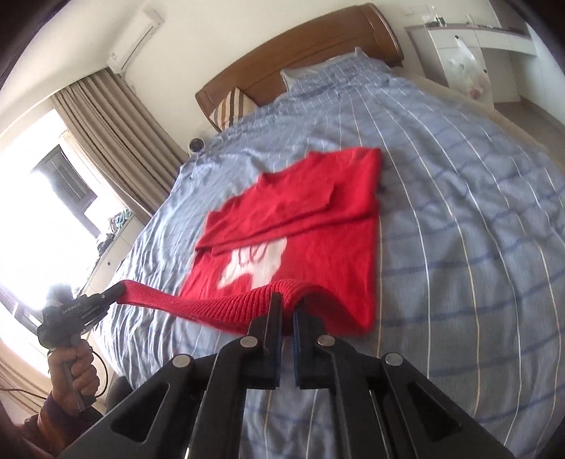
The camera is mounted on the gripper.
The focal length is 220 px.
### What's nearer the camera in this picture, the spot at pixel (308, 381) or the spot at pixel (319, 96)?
The spot at pixel (308, 381) is closest.

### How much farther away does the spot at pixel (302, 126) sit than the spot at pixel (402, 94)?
219mm behind.

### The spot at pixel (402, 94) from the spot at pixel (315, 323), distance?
The distance is about 680mm.

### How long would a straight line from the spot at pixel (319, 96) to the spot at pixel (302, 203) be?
Around 914mm.

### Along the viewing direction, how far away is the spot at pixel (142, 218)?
Maybe 1795mm.

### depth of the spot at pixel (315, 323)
That's 92mm.

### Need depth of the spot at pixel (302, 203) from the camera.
It's about 318mm away.

